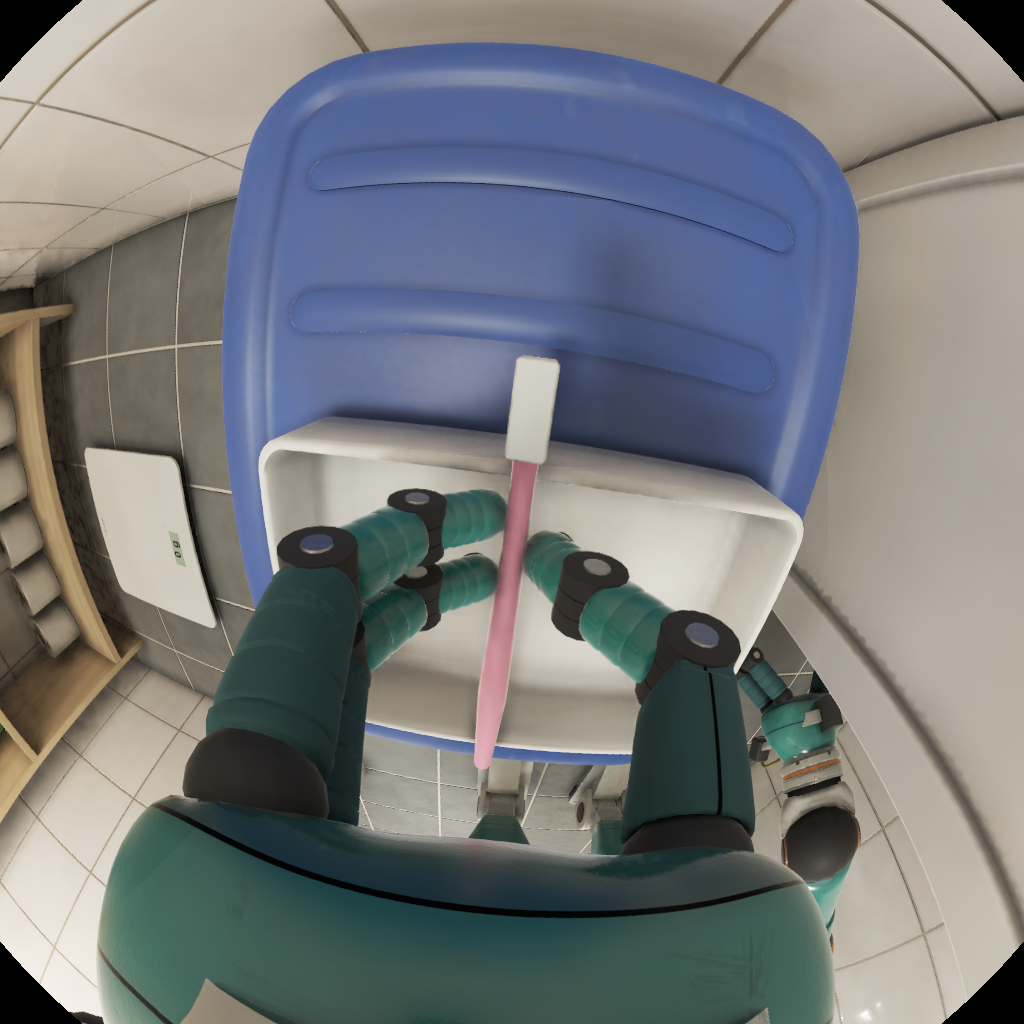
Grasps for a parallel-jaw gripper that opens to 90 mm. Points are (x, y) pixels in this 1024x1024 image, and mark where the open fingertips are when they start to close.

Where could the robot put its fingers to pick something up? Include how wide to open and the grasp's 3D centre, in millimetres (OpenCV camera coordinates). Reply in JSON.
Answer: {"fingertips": [[477, 391], [585, 407]], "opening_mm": 33, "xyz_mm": [6, -34, 118]}

